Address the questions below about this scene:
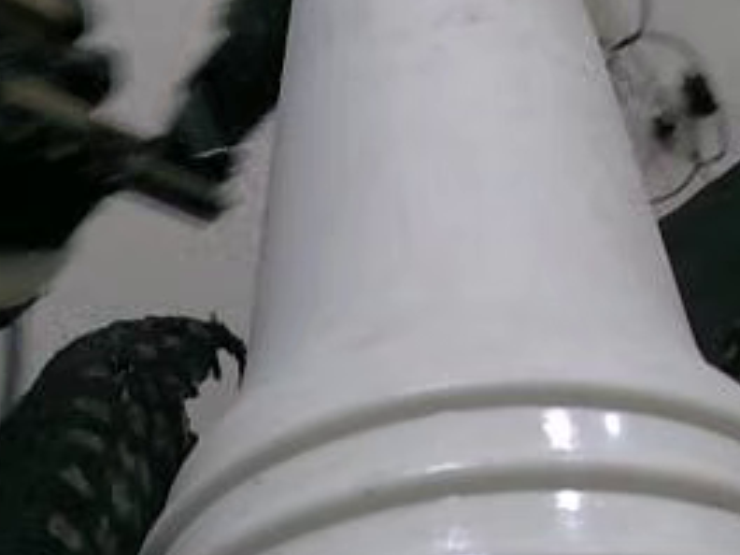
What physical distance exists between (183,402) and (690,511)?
0.125ft

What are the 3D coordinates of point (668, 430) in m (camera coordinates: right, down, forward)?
(0.017, 0.009, 0.065)

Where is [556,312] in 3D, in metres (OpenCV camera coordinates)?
(0.012, 0.002, 0.071)

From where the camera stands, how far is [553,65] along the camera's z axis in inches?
3.59

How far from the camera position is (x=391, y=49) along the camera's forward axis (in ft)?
0.299

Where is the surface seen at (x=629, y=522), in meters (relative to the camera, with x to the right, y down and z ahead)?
(0.014, 0.013, 0.061)

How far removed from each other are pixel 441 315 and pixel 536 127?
0.070 feet

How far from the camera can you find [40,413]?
3.07 inches

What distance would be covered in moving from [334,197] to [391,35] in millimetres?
17

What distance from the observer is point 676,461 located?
63mm

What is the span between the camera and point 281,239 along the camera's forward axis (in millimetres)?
86

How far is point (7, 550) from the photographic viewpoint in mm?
67

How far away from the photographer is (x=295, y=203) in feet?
0.285

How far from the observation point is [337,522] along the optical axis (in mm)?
62

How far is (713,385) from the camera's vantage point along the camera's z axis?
67mm
